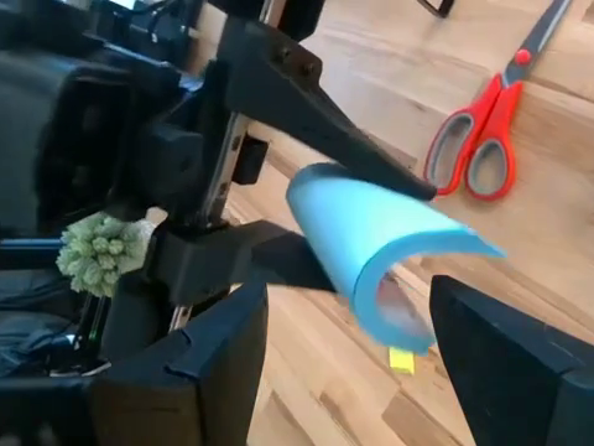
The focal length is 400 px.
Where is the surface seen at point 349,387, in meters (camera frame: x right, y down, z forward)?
(0.052, 0.161, 0.391)

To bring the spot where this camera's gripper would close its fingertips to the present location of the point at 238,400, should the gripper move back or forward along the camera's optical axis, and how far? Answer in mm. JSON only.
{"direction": "back", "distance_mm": 30}

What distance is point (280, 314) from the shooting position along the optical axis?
46.3 cm

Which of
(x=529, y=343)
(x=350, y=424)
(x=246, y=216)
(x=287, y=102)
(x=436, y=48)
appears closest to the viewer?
(x=529, y=343)

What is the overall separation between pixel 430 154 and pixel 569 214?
0.11m

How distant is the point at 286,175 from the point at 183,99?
0.32 m

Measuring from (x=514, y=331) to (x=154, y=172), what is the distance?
127mm

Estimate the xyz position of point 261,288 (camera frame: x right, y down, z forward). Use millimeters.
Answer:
(-8, 16, 98)

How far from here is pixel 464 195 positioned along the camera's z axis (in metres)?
0.32

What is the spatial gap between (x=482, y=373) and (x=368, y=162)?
0.08 meters

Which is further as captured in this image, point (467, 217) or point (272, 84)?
point (467, 217)

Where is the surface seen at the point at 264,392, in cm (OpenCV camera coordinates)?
(-3.8, 20.1, 47.8)

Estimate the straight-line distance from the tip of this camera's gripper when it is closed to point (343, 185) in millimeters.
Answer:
45

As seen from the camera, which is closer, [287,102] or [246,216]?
[287,102]

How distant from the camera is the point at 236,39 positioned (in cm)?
14.5

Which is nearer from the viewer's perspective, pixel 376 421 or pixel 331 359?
pixel 376 421

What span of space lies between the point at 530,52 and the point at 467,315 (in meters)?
0.28

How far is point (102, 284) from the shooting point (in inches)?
22.77

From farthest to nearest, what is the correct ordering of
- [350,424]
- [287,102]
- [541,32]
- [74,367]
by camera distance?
[74,367], [350,424], [541,32], [287,102]

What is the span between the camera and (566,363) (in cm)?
6.0

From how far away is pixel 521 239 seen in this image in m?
0.29

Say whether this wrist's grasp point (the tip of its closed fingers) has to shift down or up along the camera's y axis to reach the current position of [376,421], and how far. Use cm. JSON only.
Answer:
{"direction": "down", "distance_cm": 16.6}

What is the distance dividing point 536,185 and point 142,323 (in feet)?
0.89

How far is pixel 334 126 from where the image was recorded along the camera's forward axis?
140 mm

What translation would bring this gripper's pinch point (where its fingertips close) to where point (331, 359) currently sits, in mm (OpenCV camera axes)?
(19, 121, 300)

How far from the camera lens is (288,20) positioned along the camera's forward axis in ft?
0.58

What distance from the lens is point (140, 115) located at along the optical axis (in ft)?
0.50
